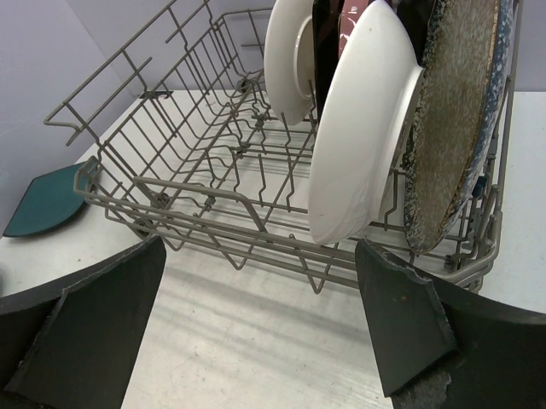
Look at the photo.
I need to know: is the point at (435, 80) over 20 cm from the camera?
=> Yes
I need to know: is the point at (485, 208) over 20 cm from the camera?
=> Yes
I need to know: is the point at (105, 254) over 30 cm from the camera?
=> Yes
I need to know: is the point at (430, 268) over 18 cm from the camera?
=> Yes
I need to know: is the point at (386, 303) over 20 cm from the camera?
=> No
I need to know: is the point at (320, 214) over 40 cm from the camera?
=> No
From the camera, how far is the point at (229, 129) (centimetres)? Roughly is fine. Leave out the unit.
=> 63
